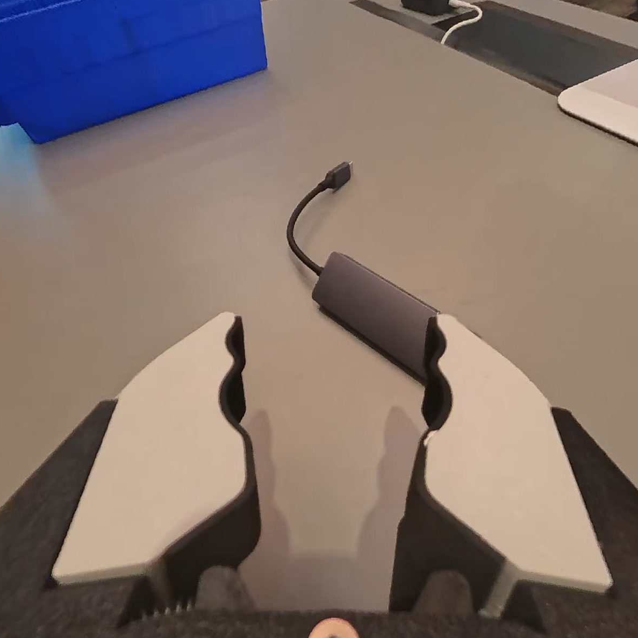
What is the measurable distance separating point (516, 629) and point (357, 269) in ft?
0.68

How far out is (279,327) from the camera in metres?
0.26

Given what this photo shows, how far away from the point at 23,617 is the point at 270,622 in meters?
0.03

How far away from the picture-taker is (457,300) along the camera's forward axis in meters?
0.26

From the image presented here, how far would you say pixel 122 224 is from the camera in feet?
1.18

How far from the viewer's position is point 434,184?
13.19 inches

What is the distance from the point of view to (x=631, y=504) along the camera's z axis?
66mm

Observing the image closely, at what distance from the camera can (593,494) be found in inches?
2.69

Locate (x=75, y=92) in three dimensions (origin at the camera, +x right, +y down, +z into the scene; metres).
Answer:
(-0.237, -0.220, 0.457)

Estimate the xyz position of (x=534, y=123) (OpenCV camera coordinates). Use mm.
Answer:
(185, -163, 371)

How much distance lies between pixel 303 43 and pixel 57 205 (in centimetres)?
36.2

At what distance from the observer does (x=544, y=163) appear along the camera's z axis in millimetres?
332

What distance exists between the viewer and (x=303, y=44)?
56.5cm

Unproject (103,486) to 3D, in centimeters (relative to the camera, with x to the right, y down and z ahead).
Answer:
(-3.5, 2.8, 7.2)

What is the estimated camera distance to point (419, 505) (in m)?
0.07
